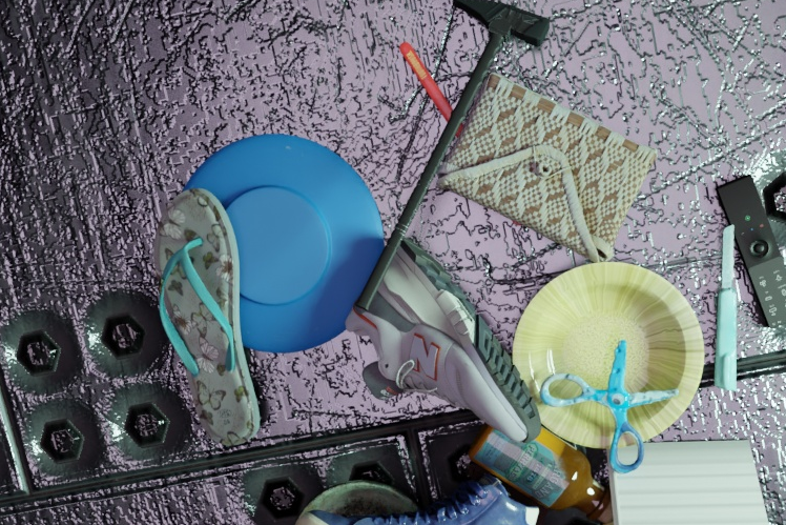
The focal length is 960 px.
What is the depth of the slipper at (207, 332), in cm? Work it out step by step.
Opposite edges: (187, 190), (223, 444)
True span across the view ≈ 26.1 cm
Apparent span = √((223 - 187)² + (444 - 190)²) = 257 px
Depth = focal length · true span / apparent span = 960 · 26.1 / 257 = 97.5 cm
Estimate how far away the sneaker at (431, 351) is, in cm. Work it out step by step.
Opposite edges: (396, 246), (537, 436)
True span across the view ≈ 23.1 cm
Apparent span = √((537 - 396)² + (436 - 246)²) = 237 px
Depth = focal length · true span / apparent span = 960 · 23.1 / 237 = 93.6 cm
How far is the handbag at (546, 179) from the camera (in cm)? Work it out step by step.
Opposite edges: (464, 125), (631, 206)
True span across the view ≈ 17.7 cm
Apparent span = √((631 - 464)² + (206 - 125)²) = 186 px
Depth = focal length · true span / apparent span = 960 · 17.7 / 186 = 91.4 cm
